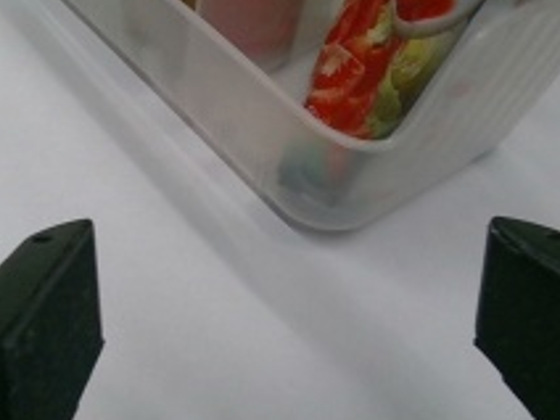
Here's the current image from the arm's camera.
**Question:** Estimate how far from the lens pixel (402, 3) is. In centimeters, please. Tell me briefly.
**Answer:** The estimated depth of pixel (402, 3) from the camera is 16.7 cm.

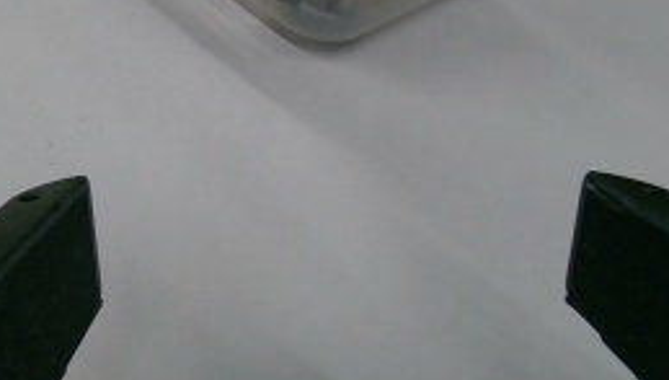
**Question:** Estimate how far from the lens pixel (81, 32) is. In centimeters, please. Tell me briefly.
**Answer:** The estimated depth of pixel (81, 32) from the camera is 18.9 cm.

